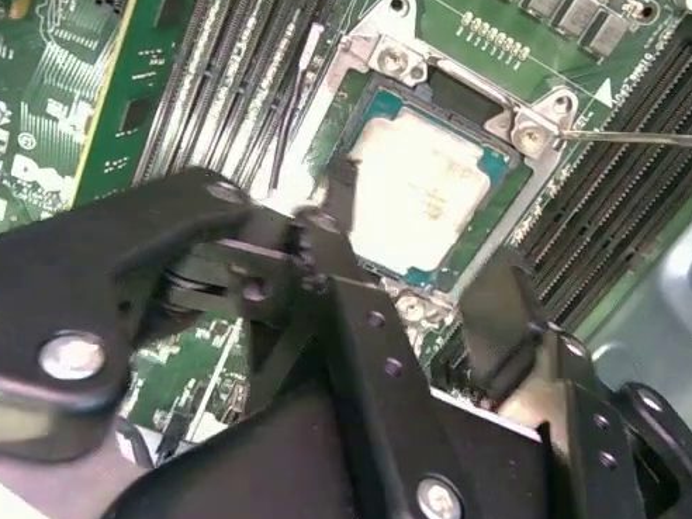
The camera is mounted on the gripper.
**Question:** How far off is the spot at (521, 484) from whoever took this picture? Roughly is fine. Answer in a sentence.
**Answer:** Relative to the camera, the spot at (521, 484) sits at a depth of 8 centimeters.

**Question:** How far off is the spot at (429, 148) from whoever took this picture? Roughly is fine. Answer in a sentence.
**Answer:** Relative to the camera, the spot at (429, 148) sits at a depth of 16 centimeters.

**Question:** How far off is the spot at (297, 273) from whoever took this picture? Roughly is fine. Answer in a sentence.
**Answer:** Relative to the camera, the spot at (297, 273) sits at a depth of 10 centimeters.

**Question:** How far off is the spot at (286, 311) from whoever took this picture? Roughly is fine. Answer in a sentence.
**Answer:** Relative to the camera, the spot at (286, 311) sits at a depth of 11 centimeters.

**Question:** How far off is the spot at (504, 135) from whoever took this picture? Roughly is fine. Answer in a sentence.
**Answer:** Relative to the camera, the spot at (504, 135) sits at a depth of 17 centimeters.

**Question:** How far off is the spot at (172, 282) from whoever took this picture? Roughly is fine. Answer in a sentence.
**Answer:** Relative to the camera, the spot at (172, 282) sits at a depth of 10 centimeters.

